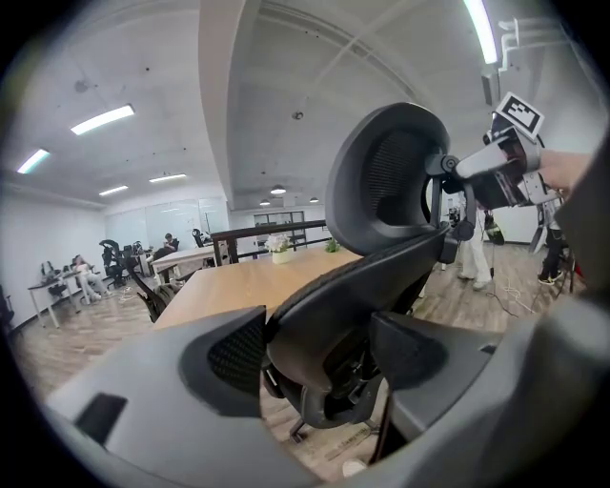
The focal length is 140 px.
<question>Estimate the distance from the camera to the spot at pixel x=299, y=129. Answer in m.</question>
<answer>2.91</answer>
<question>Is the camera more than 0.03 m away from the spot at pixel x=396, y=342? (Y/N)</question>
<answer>Y</answer>
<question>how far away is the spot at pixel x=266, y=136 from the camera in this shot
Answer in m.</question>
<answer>2.99</answer>
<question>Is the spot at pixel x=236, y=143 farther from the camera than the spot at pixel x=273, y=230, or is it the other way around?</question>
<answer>spot at pixel x=236, y=143</answer>
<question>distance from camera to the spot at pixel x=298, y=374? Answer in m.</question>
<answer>0.10</answer>
